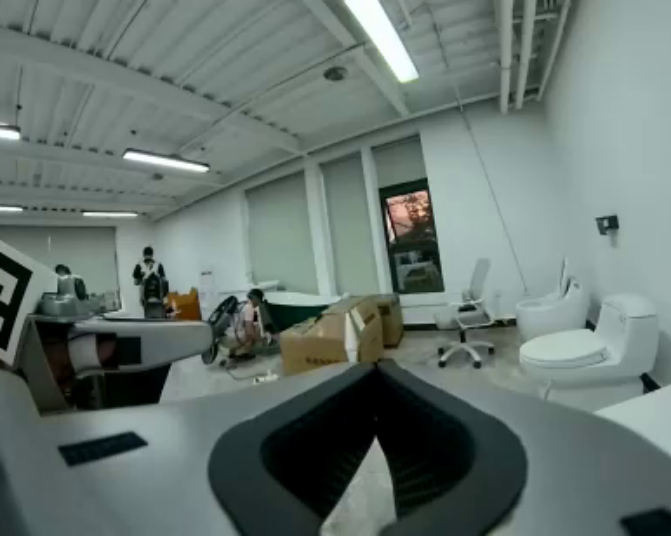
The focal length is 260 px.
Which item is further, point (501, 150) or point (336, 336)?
point (501, 150)

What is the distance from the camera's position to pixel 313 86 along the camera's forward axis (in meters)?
2.398

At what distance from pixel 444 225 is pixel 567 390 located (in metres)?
2.222

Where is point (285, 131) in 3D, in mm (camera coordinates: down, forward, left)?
(-1874, 3389, 737)

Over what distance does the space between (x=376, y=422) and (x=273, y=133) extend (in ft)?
12.200

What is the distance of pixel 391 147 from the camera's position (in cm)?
327.9

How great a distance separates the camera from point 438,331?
9.871 ft

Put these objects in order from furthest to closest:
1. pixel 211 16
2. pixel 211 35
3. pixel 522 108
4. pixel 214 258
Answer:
pixel 214 258, pixel 522 108, pixel 211 35, pixel 211 16

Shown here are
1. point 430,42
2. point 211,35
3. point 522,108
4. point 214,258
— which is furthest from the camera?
point 214,258

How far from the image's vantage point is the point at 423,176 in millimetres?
3093

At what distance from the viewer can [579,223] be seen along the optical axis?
6.083ft

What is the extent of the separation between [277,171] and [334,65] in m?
2.578

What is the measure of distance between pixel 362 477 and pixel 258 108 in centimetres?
343.4

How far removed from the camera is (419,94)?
2633 millimetres

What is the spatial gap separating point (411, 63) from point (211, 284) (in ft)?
16.250

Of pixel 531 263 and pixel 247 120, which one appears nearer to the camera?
pixel 531 263

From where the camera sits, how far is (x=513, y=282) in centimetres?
253.0

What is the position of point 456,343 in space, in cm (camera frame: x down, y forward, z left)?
(73.0, 227.3, -110.1)

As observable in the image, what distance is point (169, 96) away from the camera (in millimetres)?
2033

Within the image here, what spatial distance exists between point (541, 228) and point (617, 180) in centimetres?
132.1

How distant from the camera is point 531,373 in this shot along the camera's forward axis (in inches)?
43.88

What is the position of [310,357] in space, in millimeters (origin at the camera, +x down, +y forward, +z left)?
(782, 2301, 228)
